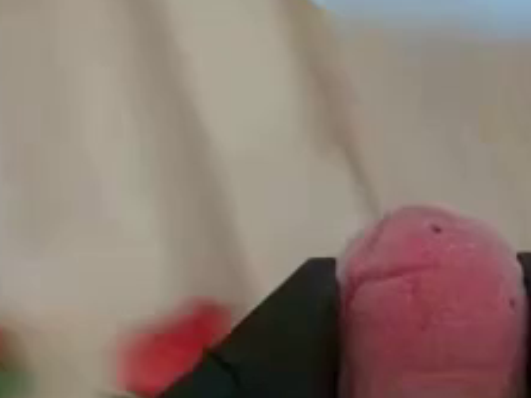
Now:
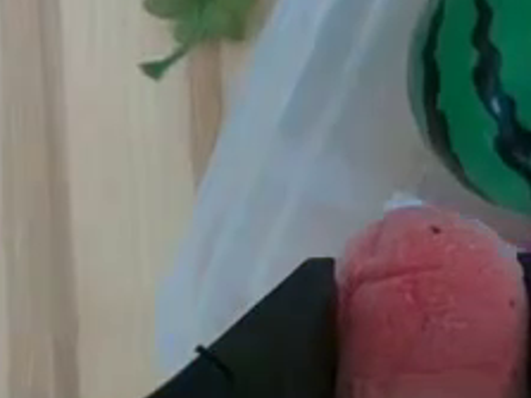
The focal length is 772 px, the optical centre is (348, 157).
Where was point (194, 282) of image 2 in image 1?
[312, 105]
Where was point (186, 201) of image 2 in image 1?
[288, 40]
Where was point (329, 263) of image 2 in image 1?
on the gripper
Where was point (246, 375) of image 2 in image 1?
on the gripper
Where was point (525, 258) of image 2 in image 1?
on the gripper
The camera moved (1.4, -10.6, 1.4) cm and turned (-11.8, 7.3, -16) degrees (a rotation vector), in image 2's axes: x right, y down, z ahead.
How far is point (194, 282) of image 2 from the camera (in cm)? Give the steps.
Same point in image 1: (312, 105)
Lens distortion: small
Corrected for the turn = (312, 105) rotated by (11.8, -7.3, 16) degrees = (250, -82)
Parallax in y = -82 − 282 = -364 px
Pixels from centre = -82 − 157 = -239 px
Depth = (focal length × move down − pixels from centre × move ahead) / parallax = (772 × (-10.6) − (-239) × 1.4) / (-364) = (-8183.2 − (-334.6)) / (-364) = -7848.6 / (-364) = 21.6 cm
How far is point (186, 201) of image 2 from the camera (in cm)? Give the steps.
Same point in image 1: (288, 40)
Lens distortion: small
Corrected for the turn = (288, 40) rotated by (11.8, -7.3, 16) degrees = (243, -159)
Parallax in y = -159 − 201 = -360 px
Pixels from centre = -159 − 157 = -316 px
Depth = (focal length × move down − pixels from centre × move ahead) / parallax = (772 × (-10.6) − (-316) × 1.4) / (-360) = (-8183.2 − (-442.4)) / (-360) = -7740.8 / (-360) = 21.5 cm
